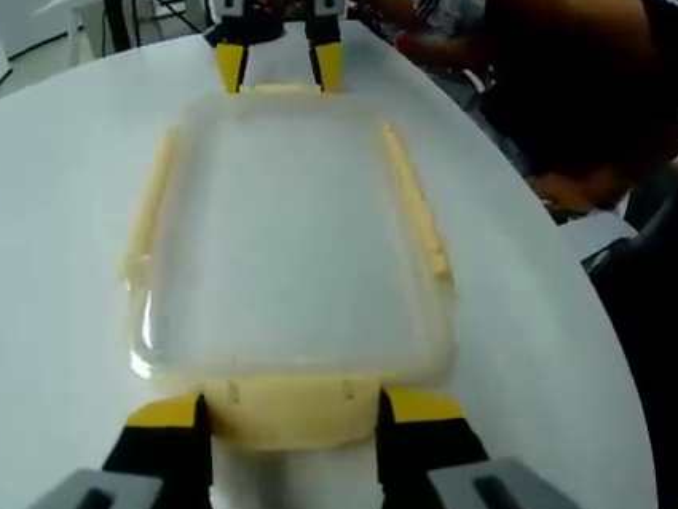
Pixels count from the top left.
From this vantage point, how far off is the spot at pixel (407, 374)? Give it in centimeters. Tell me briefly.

Estimated at 14.0 cm.

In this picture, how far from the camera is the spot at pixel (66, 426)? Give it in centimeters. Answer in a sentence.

It's 10.0 cm away.

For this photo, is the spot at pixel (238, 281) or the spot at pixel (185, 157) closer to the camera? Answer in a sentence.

The nearer one is the spot at pixel (238, 281).

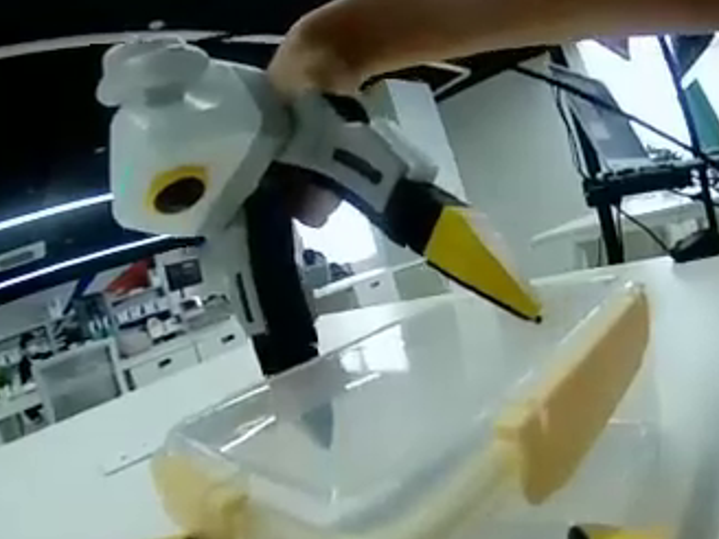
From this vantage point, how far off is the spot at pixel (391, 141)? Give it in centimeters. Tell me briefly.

Estimated at 19.3 cm.

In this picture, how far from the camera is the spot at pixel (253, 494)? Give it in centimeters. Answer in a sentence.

It's 9.0 cm away.

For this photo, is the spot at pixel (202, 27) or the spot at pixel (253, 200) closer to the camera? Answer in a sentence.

The nearer one is the spot at pixel (253, 200).

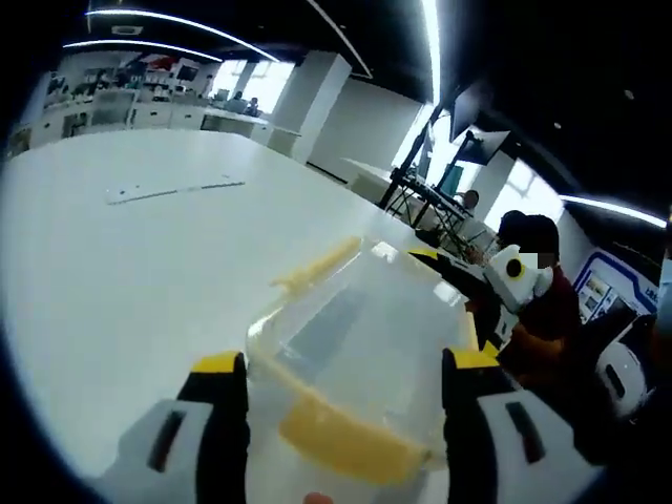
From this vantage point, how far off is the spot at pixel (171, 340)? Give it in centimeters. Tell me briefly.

Estimated at 12.1 cm.

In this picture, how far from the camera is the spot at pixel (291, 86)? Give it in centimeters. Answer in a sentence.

It's 355.5 cm away.

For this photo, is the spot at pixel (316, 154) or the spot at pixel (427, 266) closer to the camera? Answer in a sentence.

The nearer one is the spot at pixel (427, 266).

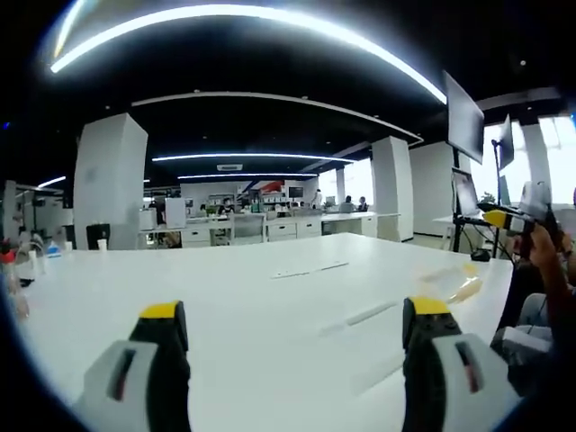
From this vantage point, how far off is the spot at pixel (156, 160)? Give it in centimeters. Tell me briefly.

Estimated at 420.3 cm.

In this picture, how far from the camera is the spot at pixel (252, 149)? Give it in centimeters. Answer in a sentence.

It's 484.3 cm away.

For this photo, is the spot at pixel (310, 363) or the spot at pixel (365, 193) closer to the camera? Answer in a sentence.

The nearer one is the spot at pixel (310, 363).

